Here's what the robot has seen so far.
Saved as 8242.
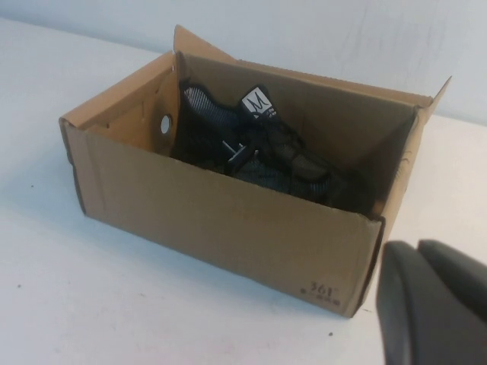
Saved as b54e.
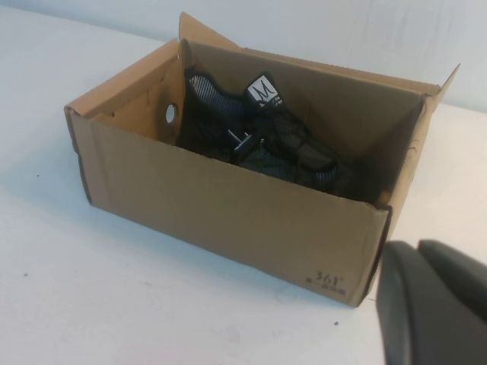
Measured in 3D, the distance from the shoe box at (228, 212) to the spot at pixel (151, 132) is 0.211 m.
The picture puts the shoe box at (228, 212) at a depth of 0.425 m.
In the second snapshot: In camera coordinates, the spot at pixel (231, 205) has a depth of 0.417 m.
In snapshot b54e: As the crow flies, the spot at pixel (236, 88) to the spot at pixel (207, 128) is 0.083 m.
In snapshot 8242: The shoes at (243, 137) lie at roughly 0.530 m from the camera.
